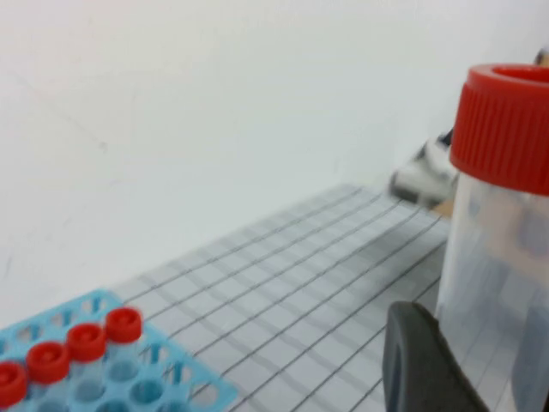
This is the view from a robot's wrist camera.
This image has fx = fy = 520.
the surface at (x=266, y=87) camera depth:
70.7 cm
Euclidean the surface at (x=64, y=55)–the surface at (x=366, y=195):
65.4 cm
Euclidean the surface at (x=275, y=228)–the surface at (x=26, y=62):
45.7 cm
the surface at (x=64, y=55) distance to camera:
48.1 cm
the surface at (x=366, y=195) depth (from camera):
101.0 cm
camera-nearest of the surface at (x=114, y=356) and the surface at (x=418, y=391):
the surface at (x=418, y=391)
